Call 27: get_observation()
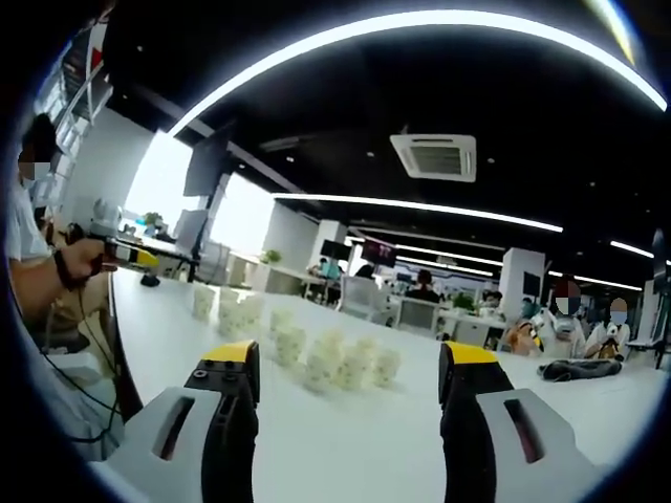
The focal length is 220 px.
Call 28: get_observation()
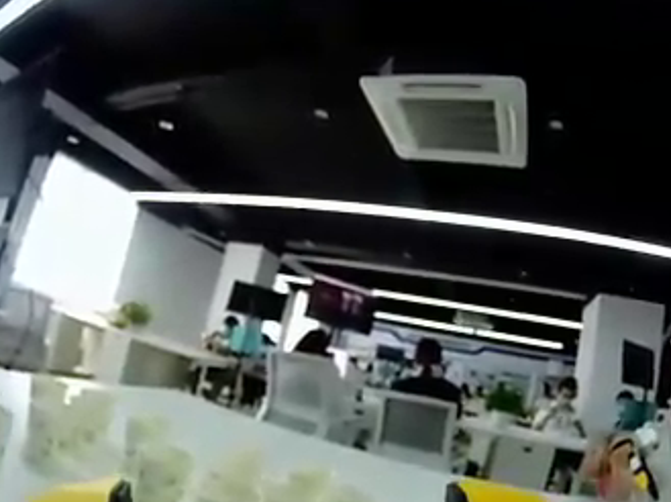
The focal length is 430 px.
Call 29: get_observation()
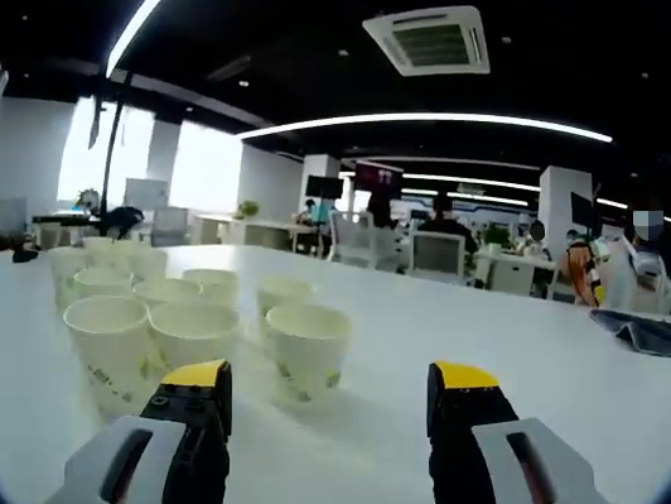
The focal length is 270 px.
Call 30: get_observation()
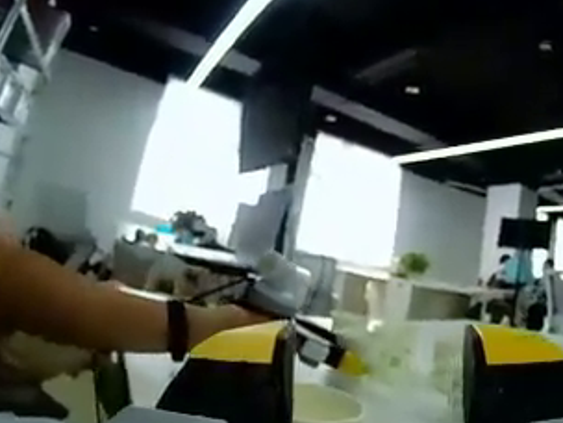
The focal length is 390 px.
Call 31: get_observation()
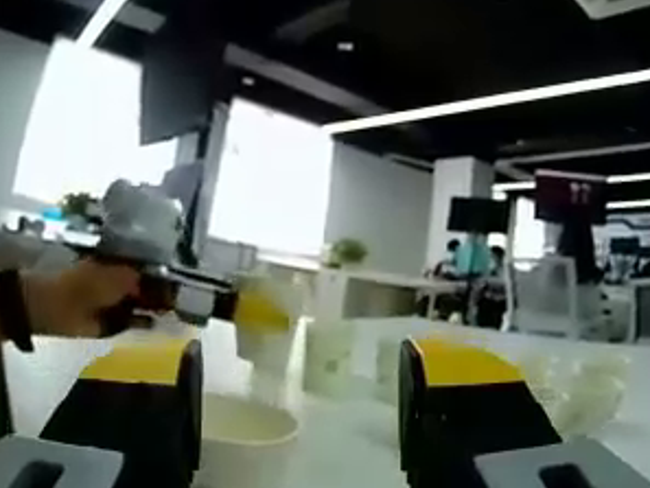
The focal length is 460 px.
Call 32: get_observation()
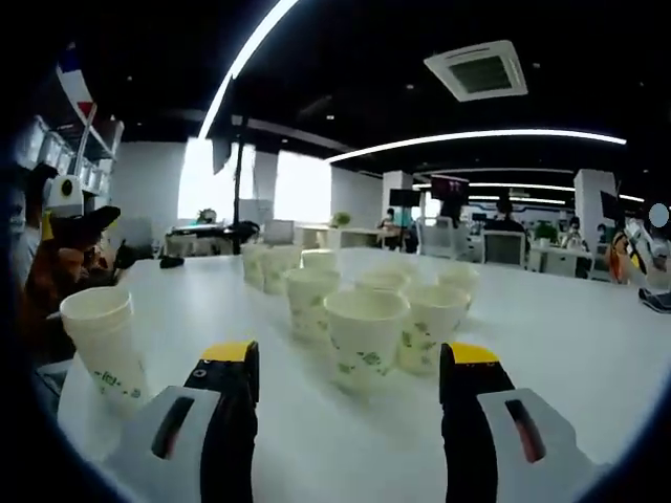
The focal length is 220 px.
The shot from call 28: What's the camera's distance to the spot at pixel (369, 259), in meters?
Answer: 6.37
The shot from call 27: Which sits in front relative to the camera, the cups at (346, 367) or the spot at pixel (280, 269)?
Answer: cups at (346, 367)
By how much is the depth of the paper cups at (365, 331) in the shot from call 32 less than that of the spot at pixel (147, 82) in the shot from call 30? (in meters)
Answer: 4.68
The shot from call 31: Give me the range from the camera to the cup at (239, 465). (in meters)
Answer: 0.20
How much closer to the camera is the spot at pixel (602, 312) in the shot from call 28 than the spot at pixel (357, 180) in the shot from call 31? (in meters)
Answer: 1.57
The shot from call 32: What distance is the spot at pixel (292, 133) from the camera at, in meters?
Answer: 4.25
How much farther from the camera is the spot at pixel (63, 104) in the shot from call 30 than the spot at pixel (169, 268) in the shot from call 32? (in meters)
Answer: 3.84
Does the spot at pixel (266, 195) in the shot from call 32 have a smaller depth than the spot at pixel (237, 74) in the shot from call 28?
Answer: No
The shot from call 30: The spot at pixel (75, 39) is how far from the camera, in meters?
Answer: 4.30
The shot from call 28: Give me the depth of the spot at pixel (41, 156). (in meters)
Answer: 4.51
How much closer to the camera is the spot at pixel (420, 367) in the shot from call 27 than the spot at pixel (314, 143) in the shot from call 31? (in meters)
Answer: 5.74
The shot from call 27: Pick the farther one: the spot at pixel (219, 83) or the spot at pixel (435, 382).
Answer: spot at pixel (219, 83)
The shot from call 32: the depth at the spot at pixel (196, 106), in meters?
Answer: 2.64
